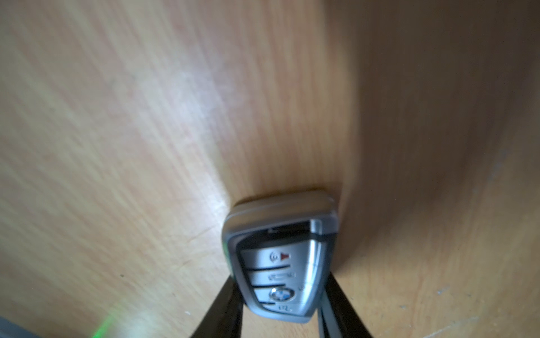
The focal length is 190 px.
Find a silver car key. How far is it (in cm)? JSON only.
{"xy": [278, 235], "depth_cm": 6.4}
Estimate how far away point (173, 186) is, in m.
0.07
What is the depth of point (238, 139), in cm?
6.0
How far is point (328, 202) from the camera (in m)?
0.06
